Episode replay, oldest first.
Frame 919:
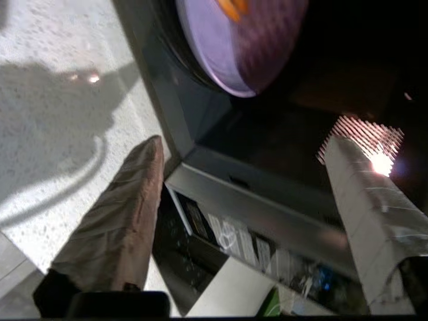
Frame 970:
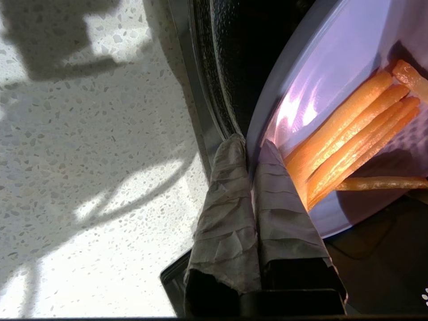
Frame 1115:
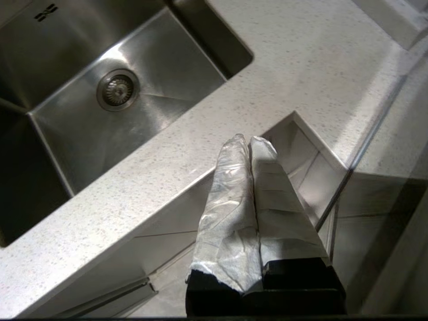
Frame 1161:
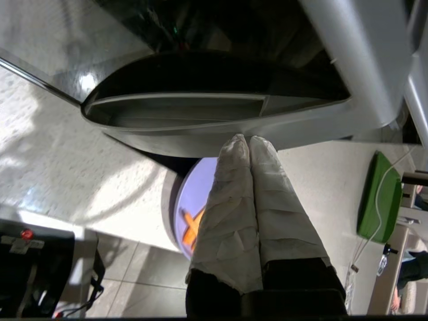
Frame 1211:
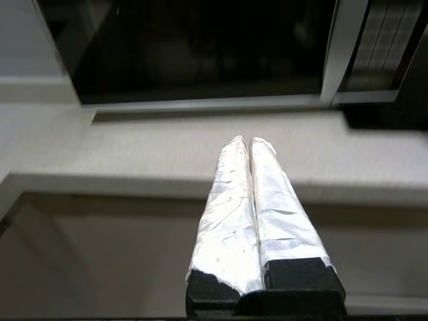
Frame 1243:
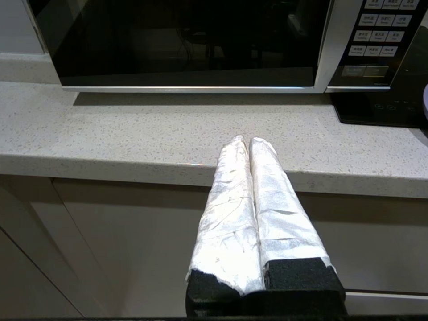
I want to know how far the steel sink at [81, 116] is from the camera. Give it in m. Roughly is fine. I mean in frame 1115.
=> 0.79
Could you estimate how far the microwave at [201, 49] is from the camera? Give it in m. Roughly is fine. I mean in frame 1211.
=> 0.40
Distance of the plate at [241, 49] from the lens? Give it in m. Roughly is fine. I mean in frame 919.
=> 0.28
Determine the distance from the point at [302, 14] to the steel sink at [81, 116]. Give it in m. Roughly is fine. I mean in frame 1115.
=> 0.61
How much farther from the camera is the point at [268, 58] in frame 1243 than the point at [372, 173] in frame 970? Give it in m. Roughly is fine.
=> 0.19
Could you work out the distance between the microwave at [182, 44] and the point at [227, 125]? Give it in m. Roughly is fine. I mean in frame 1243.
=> 0.12
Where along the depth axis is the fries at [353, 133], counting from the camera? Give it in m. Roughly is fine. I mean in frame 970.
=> 0.17
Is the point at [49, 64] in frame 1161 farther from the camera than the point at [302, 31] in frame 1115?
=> No.
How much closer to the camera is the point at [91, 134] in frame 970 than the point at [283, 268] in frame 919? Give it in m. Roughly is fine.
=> 0.13
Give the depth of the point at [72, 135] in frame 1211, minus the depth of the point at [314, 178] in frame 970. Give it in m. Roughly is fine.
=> 0.28
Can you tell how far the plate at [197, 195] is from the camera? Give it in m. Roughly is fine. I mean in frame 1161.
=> 0.42
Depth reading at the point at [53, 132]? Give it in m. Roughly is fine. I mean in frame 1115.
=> 0.80
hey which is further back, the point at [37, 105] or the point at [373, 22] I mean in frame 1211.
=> point at [37, 105]
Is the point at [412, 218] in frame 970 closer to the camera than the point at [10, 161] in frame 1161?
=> Yes.
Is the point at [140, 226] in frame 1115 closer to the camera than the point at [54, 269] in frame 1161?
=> Yes.
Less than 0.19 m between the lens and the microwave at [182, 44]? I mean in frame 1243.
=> No.
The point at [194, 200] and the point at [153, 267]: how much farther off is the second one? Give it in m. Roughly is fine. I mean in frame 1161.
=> 0.84
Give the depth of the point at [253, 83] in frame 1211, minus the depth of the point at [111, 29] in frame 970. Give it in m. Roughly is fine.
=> 0.28
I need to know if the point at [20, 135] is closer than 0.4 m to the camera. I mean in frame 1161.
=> Yes.
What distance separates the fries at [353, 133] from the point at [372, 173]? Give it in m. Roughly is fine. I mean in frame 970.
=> 0.06
